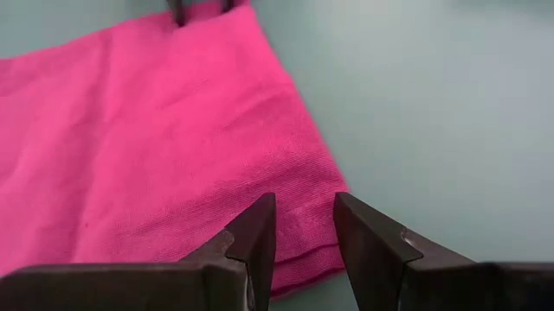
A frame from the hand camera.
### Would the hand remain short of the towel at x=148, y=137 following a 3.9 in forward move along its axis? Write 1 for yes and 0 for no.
0

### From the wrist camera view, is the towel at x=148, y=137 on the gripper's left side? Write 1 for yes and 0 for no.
1

